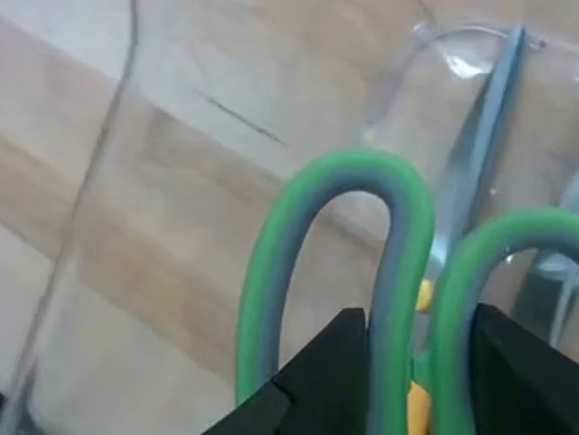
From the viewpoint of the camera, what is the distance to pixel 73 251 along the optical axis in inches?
9.46

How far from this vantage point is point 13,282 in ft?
0.845

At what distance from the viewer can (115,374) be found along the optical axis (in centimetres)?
22.9

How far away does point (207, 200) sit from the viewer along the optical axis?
0.208 meters

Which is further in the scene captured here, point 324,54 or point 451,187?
point 324,54

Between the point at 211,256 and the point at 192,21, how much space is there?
0.084m

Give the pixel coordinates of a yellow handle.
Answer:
(419,402)

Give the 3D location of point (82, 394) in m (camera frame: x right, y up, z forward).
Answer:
(-0.081, -0.071, 0.237)

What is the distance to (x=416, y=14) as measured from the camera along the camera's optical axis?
171 millimetres

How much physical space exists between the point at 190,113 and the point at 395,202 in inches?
5.08

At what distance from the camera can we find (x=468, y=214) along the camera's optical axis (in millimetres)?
161

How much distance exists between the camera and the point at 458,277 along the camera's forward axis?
0.321ft

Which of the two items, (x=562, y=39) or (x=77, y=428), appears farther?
(x=77, y=428)

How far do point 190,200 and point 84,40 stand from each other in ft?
0.269

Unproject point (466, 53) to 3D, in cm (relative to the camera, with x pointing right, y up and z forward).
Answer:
(5.2, 4.8, 16.3)

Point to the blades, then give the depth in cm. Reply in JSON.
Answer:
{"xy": [491, 100], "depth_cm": 15.9}

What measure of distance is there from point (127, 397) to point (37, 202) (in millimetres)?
89

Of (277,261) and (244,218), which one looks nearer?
(277,261)

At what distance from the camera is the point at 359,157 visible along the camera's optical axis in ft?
0.345
